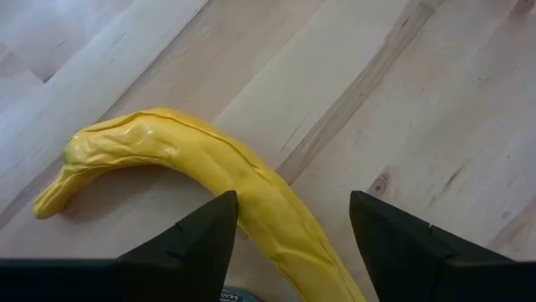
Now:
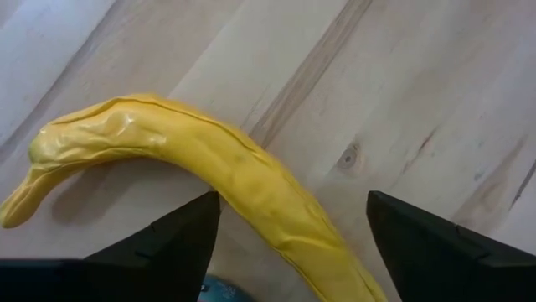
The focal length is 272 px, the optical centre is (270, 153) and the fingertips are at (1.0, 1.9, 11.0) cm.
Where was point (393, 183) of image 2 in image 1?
[420, 214]
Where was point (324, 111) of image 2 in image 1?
[357, 142]
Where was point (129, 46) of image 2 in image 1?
[185, 72]
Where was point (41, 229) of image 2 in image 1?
[64, 230]
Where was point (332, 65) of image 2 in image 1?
[365, 102]
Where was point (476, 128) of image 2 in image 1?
[503, 168]
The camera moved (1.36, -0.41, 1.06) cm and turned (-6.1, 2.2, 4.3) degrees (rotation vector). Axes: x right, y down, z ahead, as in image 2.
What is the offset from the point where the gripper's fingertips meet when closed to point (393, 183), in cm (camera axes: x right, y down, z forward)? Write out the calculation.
Same point in image 1: (420, 214)
Lens distortion: small, but the point shifts too little to triangulate reliably
Depth by eye ~ 13.7 cm
Right of the camera = (x - centre x) * depth / focal length = (393 - 270) * 13.7 / 272 = 6.2 cm
Down from the camera = (y - centre y) * depth / focal length = (183 - 153) * 13.7 / 272 = 1.5 cm
From the fingertips = (right, down, depth) - fingertips = (6.2, 1.5, 13.7) - (1.0, 1.9, 11.0) = (5.2, -0.4, 2.7) cm
Would closing now pinch that exact spot? no
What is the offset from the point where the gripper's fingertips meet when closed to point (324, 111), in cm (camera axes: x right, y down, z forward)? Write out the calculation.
Same point in image 1: (357, 142)
Lens distortion: small
Without the rotation = (357, 142) rotated by (6.1, -2.2, -4.3) degrees = (344, 107)
Disparity in x = 344 - 324 = 20 px
Pixels from centre = 344 - 270 = 74 px
Depth = (focal length * move right - pixels from centre * move ahead) / disparity = (272 * 1.36 - 74 * 1.06) / 20 = (369.92 - 78.44) / 20 = 291.48 / 20 = 14.6 cm
Right of the camera = (x - centre x) * depth / focal length = (324 - 270) * 14.6 / 272 = 2.9 cm
Down from the camera = (y - centre y) * depth / focal length = (111 - 153) * 14.6 / 272 = -2.3 cm
From the fingertips = (right, down, depth) - fingertips = (2.9, -2.3, 14.6) - (1.0, 1.9, 11.0) = (1.9, -4.2, 3.6) cm
Would closing now pinch that exact spot? no
